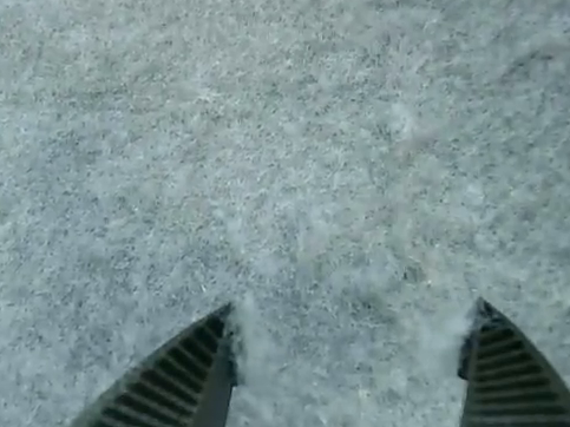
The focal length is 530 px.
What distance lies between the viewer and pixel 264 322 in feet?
0.518

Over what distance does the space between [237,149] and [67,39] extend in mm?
92

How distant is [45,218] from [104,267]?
0.105 ft

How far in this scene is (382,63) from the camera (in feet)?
0.588

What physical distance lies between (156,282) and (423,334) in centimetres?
8.4

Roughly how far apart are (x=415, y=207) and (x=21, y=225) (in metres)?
0.137

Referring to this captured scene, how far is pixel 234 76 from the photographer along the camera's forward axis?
7.51 inches

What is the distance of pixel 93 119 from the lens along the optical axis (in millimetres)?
198

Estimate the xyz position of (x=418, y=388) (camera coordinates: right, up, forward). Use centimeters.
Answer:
(3.6, -4.7, 14.3)

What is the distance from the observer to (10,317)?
0.584 ft

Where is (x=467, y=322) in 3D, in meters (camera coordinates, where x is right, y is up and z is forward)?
(0.050, -0.030, 0.146)

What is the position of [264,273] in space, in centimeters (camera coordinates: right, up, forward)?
(-0.6, -1.8, 16.3)

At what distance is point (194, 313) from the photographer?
164mm

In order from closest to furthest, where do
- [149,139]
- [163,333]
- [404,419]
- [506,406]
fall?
[506,406]
[404,419]
[163,333]
[149,139]

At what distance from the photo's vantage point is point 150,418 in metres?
0.093

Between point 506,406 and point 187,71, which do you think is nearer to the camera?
point 506,406

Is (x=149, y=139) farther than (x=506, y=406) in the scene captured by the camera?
Yes

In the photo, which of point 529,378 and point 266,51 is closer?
point 529,378

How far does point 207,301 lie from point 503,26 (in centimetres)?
12.7

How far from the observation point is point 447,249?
154 mm

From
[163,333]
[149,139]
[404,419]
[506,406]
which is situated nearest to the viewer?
[506,406]

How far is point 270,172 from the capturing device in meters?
0.174

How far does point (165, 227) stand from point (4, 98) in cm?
9.5
